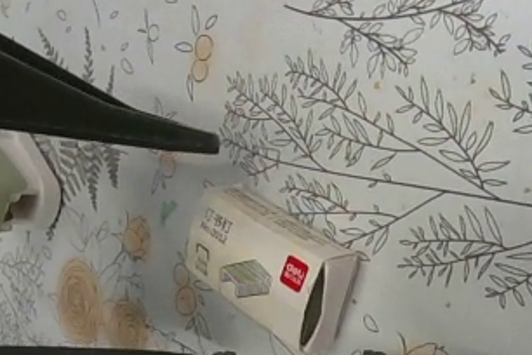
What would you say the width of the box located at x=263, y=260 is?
approx. 1.3in
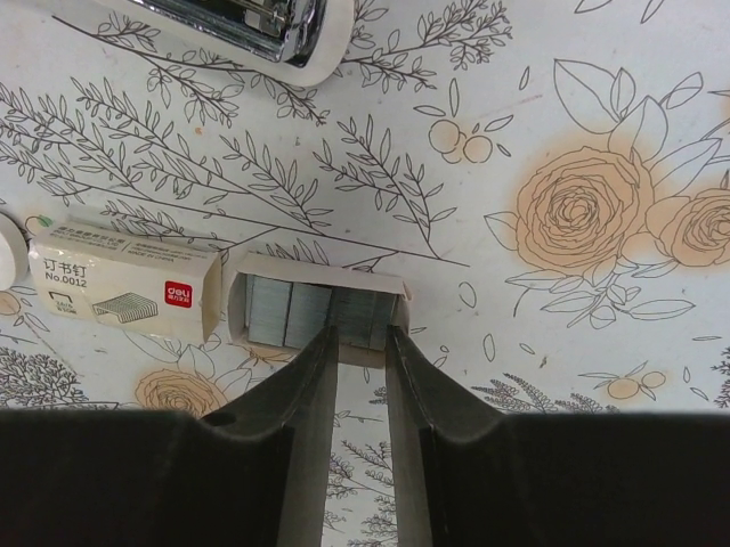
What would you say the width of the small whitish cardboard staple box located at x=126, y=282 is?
approx. 1.2in
